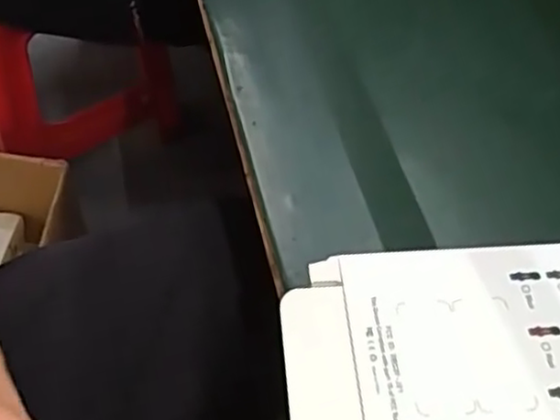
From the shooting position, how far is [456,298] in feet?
1.096

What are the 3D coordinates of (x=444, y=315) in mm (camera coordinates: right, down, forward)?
(75, 46, 330)

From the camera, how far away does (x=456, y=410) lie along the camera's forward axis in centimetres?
30.8

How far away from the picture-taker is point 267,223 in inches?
16.42

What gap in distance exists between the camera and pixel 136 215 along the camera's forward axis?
0.551 metres

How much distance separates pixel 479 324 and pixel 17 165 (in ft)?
2.579

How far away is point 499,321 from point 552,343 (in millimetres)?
23

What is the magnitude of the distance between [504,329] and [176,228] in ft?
0.849

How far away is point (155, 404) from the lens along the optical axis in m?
0.493

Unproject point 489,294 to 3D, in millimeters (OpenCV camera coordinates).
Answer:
(97, 37, 336)

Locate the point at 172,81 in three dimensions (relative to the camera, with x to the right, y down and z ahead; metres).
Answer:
(-0.224, -0.269, 1.372)

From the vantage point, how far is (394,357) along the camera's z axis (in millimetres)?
319

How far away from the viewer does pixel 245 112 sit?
1.466 ft

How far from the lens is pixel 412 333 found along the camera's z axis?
325mm

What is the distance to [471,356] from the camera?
0.321 meters
